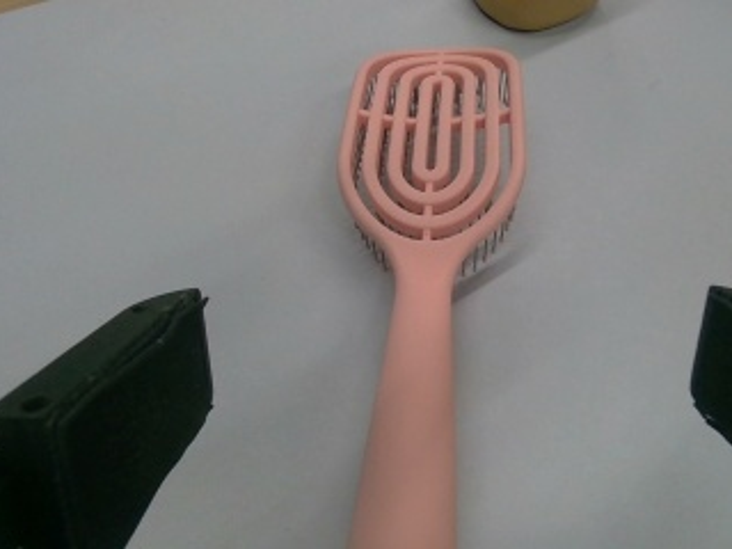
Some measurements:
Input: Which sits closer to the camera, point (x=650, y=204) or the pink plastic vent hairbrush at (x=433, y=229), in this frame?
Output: pink plastic vent hairbrush at (x=433, y=229)
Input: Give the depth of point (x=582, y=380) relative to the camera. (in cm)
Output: 17.7
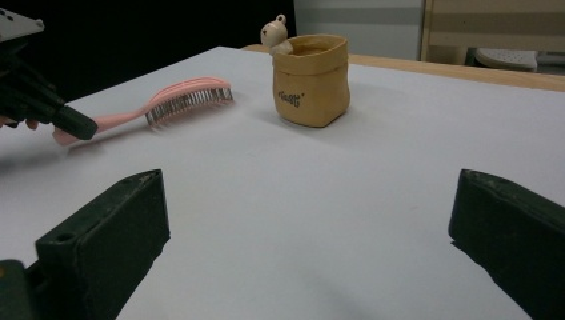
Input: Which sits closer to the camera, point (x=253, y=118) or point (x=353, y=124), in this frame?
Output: point (x=353, y=124)
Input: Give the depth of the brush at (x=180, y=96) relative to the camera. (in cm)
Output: 38.8
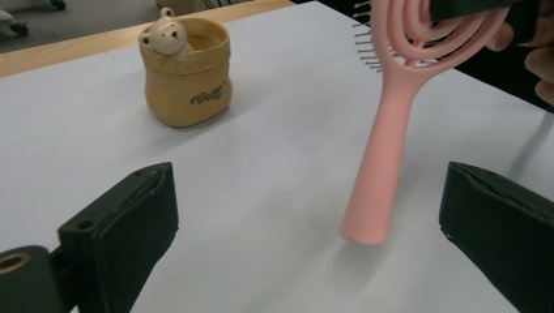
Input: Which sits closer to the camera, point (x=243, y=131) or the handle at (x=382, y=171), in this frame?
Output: handle at (x=382, y=171)
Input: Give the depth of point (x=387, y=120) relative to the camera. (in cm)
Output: 16.6
